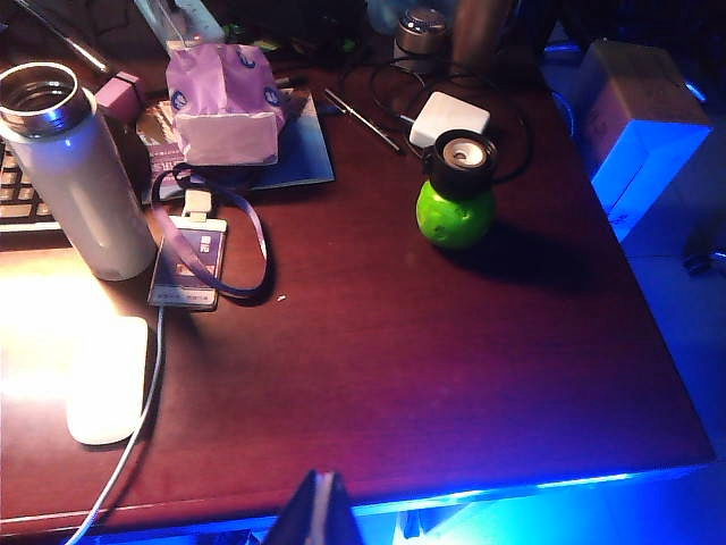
> The white bottle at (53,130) vs. the white mouse — which is nearer the gripper?
Closer one's the white bottle.
